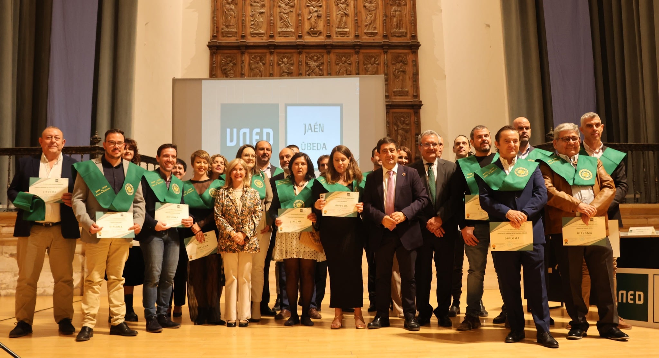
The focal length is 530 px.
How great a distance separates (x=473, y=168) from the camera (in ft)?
13.0

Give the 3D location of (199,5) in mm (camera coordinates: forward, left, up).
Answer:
(10609, 2597, 3449)

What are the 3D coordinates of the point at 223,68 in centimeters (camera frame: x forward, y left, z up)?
(1053, 210, 218)

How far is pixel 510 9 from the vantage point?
8602mm

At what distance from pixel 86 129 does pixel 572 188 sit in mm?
7233

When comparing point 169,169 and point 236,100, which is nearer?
point 169,169

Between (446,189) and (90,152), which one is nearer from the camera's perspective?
(446,189)

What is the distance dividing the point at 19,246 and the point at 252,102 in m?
5.33

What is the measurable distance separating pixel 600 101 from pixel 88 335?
26.3ft

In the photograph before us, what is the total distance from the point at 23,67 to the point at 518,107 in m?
7.59

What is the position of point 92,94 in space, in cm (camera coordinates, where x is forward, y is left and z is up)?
(853, 380, 136)

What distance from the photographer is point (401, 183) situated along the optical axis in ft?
13.6

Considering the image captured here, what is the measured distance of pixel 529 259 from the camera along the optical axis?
139 inches

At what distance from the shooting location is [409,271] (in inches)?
161

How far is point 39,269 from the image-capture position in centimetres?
404

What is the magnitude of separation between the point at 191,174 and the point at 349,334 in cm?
537

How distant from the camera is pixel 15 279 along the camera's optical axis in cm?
624

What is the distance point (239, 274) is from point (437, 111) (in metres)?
7.11

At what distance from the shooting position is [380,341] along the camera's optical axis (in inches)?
143

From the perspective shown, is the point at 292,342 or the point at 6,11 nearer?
the point at 292,342

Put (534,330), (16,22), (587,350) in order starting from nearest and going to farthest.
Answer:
(587,350) → (534,330) → (16,22)

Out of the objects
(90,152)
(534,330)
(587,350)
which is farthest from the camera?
(90,152)

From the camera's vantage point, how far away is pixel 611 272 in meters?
3.73
